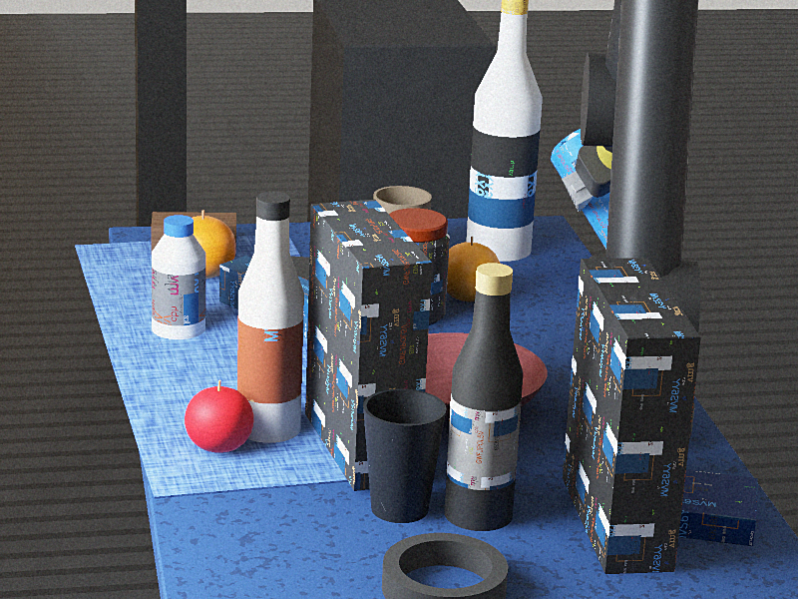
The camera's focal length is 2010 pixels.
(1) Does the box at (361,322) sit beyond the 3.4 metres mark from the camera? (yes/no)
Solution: no
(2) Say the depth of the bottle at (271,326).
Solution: It's 1.81 metres away.
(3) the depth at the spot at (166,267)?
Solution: It's about 2.04 metres away.
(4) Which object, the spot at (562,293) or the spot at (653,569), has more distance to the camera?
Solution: The spot at (562,293) is more distant.
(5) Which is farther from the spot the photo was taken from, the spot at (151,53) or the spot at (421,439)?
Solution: The spot at (151,53) is farther.
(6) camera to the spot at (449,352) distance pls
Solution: Its depth is about 2.01 metres.
